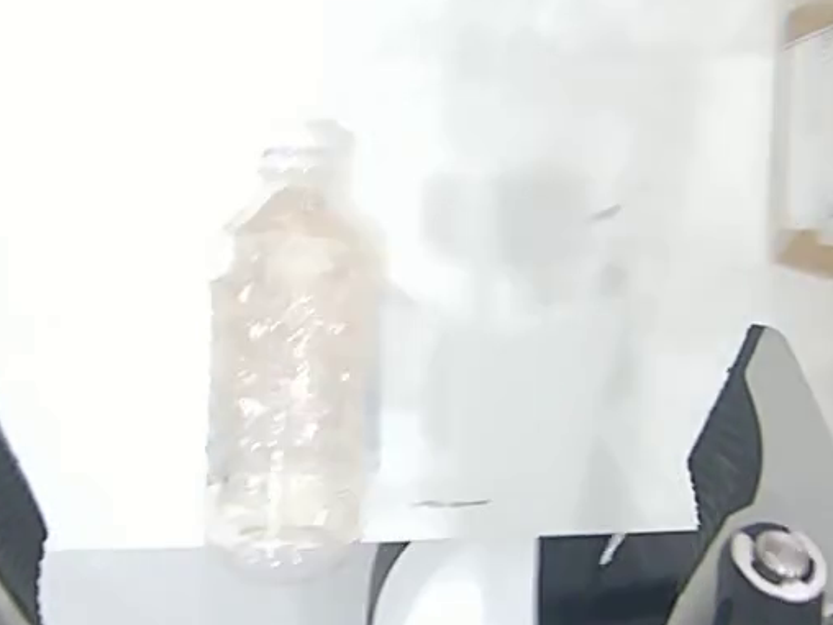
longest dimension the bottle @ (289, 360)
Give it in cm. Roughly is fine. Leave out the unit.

18

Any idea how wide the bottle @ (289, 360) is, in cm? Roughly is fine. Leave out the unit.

7

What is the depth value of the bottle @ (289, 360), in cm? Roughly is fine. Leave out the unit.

30

